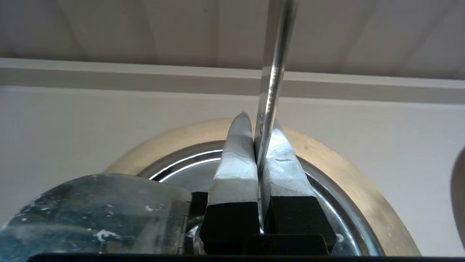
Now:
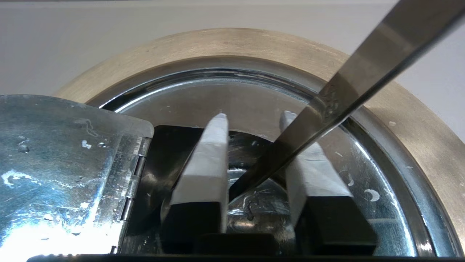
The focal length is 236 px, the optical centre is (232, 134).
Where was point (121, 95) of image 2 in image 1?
[165, 169]
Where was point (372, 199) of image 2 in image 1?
[339, 240]
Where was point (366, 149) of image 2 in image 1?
[334, 207]
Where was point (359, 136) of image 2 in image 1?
[329, 197]
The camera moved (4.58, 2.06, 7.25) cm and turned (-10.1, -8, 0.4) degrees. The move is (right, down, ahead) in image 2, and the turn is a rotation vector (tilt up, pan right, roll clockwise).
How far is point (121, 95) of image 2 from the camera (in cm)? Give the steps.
Same point in image 1: (165, 169)
Lens distortion: small
Without the rotation = (165, 169) rotated by (10.1, 8, -0.4) degrees = (200, 127)
Disparity in x = 200 - 121 = 79 px
Pixels from centre = 200 - 232 = -32 px
Depth = (focal length * move right - pixels from centre * move ahead) / disparity = (236 * 4.58 - (-32) * 7.25) / 79 = (1080.88 - (-232)) / 79 = 1312.88 / 79 = 16.6 cm
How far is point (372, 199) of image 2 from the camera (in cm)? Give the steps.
Same point in image 1: (339, 240)
Lens distortion: small
Without the rotation = (339, 240) rotated by (10.1, 8, -0.4) degrees = (374, 198)
Disparity in x = 374 - 372 = 2 px, too small to triangulate
Depth by eye ~ 13.4 cm
